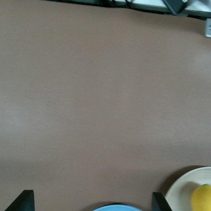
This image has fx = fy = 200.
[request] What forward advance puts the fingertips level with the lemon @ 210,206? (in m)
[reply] 0.179 meters.
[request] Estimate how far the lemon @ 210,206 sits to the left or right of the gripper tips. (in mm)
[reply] Right 194 millimeters.
